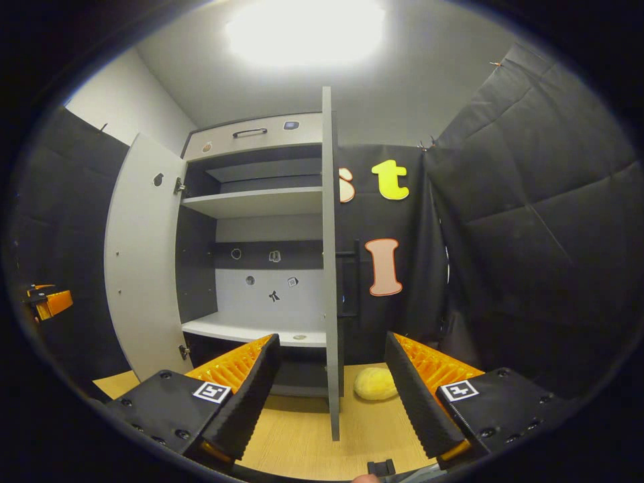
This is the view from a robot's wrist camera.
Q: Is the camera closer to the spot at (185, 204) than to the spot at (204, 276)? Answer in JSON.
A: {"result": true}
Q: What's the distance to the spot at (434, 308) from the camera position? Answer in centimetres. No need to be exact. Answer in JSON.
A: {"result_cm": 97}
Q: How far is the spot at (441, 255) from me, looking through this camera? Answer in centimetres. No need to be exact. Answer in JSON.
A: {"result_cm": 102}
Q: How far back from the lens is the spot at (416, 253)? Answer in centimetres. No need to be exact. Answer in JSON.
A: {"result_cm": 106}
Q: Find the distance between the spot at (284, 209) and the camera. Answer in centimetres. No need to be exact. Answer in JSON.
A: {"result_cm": 73}
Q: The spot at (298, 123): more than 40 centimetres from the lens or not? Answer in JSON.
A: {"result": true}
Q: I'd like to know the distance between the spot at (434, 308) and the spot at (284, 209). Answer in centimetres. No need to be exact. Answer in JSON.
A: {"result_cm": 93}
